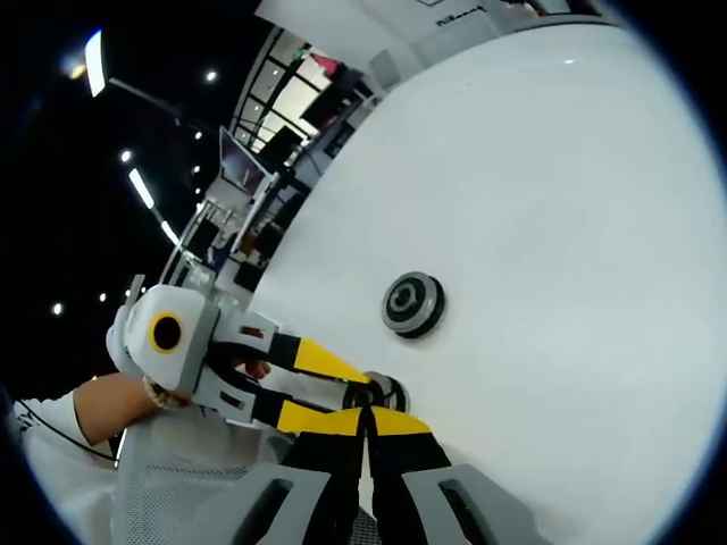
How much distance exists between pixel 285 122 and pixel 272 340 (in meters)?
3.602

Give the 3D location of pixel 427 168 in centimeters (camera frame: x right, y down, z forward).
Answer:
(7.2, -13.9, 25.1)

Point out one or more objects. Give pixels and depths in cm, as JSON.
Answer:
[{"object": "held wheel", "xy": [382, 392], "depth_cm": 13.0}]

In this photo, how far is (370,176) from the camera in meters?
0.363

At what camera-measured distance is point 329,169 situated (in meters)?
0.619

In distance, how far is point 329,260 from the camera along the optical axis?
31.2cm

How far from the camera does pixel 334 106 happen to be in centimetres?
208.3

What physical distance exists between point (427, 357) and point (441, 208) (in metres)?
0.133

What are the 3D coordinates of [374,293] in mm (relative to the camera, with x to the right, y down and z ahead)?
(7, 5, 213)

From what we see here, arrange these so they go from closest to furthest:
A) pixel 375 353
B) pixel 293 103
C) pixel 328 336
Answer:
pixel 375 353, pixel 328 336, pixel 293 103

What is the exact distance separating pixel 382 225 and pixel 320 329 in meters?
0.132

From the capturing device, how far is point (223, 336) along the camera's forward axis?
153 mm

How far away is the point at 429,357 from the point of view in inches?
5.62

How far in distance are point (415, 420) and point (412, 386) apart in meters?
0.056

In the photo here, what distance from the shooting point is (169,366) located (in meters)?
0.114

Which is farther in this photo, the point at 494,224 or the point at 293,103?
the point at 293,103

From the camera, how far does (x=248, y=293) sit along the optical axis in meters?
2.985

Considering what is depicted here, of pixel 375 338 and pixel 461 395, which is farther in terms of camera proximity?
pixel 375 338
